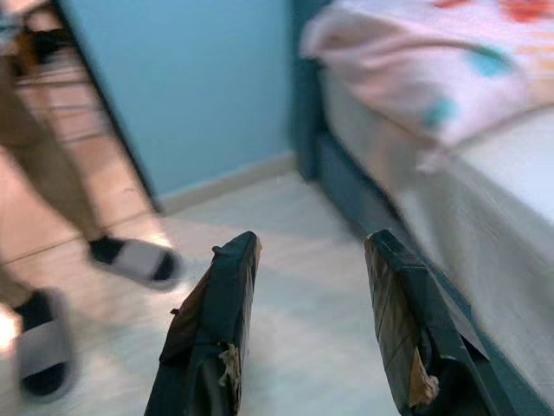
- foreground pick, the spot at (328, 133) vs the spot at (365, 31): the spot at (365, 31)
- range the spot at (222, 112) to the spot at (447, 55): 0.547m
- the spot at (447, 55) compared to the spot at (144, 210), nearer: the spot at (447, 55)
- the spot at (222, 112) camera distance: 0.856m
- depth reading for the spot at (275, 138): 0.959m
- camera-to-spot at (485, 164) distance: 0.459m
